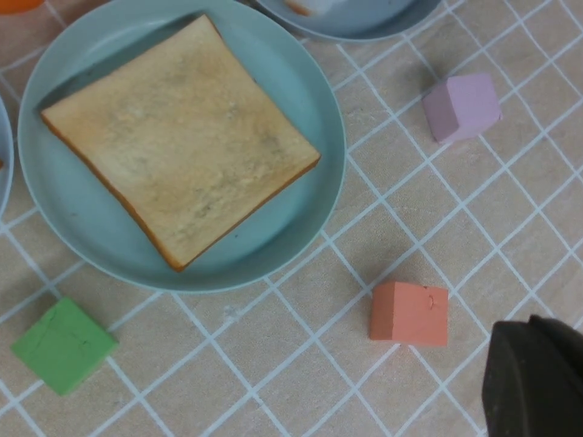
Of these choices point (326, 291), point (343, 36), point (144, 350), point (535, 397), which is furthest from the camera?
point (343, 36)

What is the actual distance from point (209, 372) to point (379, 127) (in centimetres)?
19.7

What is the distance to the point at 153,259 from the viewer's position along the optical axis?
1.054ft

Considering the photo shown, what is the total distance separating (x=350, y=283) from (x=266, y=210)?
0.072m

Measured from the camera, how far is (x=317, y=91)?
35.9 centimetres

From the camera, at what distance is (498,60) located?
41.7 centimetres

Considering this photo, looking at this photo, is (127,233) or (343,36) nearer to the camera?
(127,233)

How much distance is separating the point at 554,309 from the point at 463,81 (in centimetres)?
17.3

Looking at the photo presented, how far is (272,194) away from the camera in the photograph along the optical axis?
335 millimetres

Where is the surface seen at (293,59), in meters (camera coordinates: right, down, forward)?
(0.001, -0.104, 0.360)

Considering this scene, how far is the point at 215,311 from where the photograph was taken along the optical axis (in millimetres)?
326

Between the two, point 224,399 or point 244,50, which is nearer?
point 224,399

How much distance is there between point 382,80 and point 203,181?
6.05 inches

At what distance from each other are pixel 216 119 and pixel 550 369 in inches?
10.63

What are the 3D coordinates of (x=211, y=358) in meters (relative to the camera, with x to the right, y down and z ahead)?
(-0.047, 0.081, 0.320)

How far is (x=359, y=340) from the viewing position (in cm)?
34.3

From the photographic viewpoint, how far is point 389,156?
1.237 feet

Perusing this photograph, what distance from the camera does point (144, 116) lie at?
0.323 metres

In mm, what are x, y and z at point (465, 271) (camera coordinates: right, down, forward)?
(119, 36, 371)

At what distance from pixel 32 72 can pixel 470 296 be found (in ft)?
1.015

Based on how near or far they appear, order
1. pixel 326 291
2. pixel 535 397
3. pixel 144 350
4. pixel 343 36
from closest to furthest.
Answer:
pixel 535 397
pixel 144 350
pixel 326 291
pixel 343 36

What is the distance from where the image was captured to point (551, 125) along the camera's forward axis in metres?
0.416

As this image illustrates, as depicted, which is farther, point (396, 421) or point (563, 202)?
point (563, 202)
